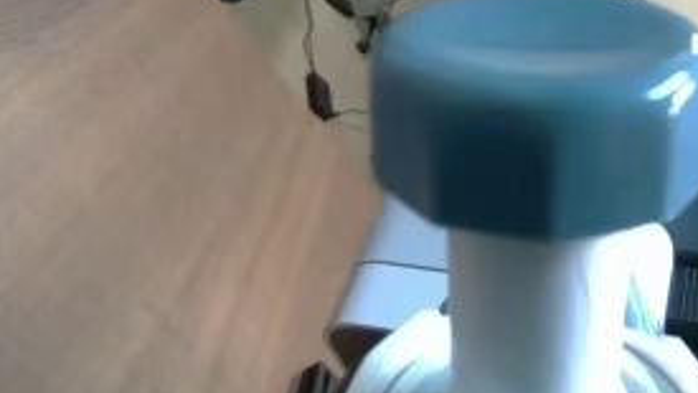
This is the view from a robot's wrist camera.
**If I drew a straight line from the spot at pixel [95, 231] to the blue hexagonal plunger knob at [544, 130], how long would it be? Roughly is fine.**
566 mm

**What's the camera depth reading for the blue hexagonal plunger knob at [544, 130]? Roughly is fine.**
56 mm

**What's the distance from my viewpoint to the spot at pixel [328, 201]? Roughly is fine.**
894 mm

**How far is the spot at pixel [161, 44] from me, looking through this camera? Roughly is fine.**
777 mm

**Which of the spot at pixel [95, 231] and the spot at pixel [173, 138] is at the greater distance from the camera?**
the spot at pixel [173, 138]

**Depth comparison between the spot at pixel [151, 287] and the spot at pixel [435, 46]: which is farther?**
the spot at pixel [151, 287]

